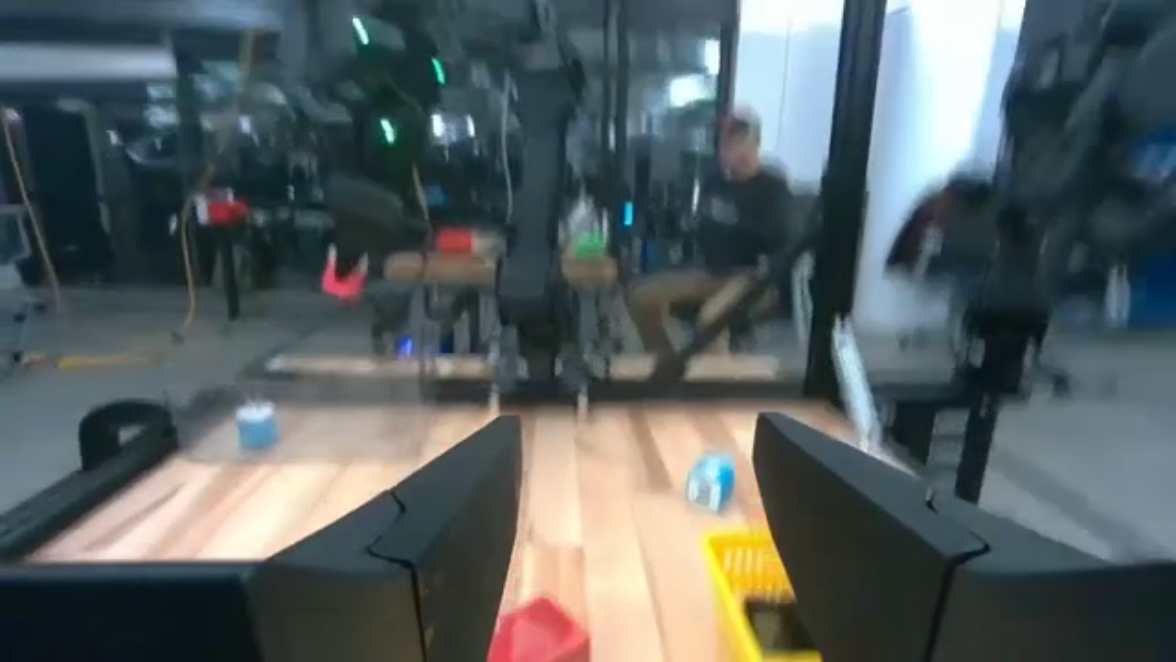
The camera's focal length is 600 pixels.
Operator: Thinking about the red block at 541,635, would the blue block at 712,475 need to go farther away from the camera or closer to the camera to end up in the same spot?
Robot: Closer.
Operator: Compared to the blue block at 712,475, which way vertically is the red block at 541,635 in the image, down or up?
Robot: Down.
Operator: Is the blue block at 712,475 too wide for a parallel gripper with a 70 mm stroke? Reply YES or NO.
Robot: NO.
